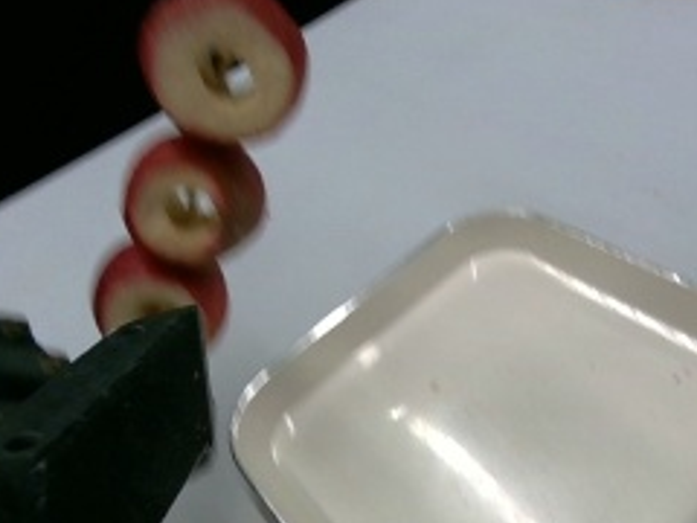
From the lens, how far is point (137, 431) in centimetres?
7.7

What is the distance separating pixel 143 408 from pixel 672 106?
30.9 cm

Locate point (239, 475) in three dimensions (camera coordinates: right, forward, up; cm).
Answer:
(-4.0, 23.8, -7.9)

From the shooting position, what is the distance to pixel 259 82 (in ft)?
0.43

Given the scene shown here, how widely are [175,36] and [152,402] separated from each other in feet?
0.26

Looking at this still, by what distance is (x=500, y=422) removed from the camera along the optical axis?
0.21 metres

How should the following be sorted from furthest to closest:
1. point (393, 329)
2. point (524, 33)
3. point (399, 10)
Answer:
point (399, 10), point (524, 33), point (393, 329)

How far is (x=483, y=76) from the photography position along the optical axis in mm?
395

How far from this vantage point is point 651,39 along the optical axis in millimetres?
355

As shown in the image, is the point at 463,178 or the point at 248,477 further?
the point at 463,178

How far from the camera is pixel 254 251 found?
1.126 ft

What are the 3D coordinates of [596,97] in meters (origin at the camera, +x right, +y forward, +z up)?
(0.135, 0.333, 0.090)

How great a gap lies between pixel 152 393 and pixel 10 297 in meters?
0.36

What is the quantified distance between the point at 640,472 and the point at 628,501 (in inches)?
0.40

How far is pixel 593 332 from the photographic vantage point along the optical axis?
0.722 feet

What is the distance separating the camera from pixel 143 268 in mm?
153

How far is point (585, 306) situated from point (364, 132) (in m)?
0.21

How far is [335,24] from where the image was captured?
54.9 centimetres

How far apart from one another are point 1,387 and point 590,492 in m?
0.17

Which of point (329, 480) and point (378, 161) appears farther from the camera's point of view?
point (378, 161)

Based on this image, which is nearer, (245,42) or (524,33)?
(245,42)

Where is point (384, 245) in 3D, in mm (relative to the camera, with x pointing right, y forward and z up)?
(18, 306, 8)

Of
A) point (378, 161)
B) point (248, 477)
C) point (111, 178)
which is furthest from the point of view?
point (111, 178)
